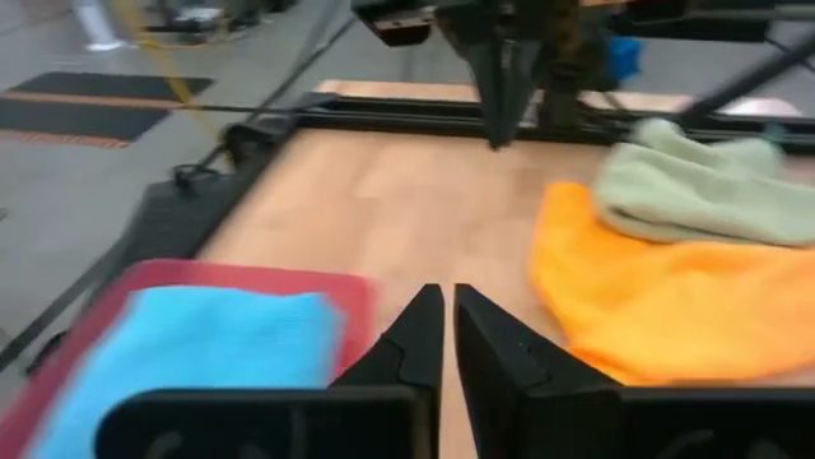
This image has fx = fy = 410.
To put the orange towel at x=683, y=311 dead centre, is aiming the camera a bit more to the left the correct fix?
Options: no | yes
no
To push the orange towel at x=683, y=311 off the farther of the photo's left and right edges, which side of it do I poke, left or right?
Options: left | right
right
